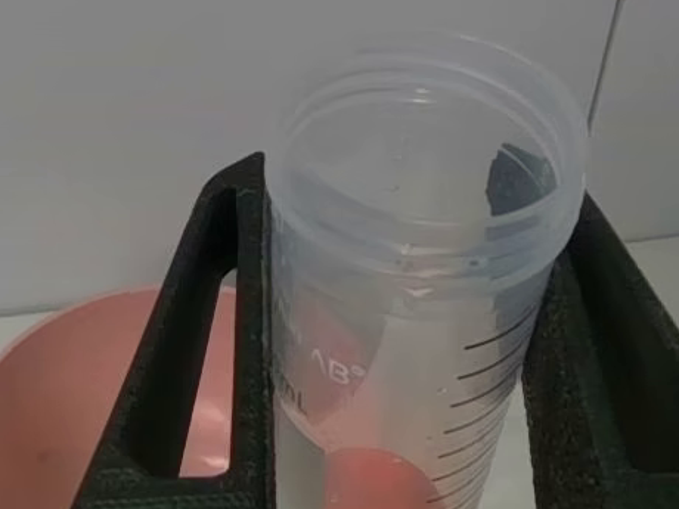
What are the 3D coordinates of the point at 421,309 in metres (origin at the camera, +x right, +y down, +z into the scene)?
(0.008, 0.006, 0.100)

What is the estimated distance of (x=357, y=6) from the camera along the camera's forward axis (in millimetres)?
389

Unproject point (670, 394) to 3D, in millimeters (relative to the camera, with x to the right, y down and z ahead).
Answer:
(31, 13, 90)

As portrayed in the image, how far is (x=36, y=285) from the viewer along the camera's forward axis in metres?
0.459

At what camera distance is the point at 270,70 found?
40.1 cm

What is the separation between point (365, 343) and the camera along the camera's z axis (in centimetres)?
10.4

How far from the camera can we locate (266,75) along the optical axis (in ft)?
1.322

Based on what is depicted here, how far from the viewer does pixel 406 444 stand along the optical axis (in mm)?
115

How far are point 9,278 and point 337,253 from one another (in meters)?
0.388

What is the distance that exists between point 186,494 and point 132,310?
31.8 cm

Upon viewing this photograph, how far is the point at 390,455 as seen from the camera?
116mm

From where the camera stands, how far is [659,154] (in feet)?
1.587

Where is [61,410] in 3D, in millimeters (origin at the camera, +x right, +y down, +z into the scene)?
(-112, 63, 382)

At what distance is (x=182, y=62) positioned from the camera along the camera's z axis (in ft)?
1.279

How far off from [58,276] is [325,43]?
0.174m

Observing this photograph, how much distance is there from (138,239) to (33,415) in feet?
0.358
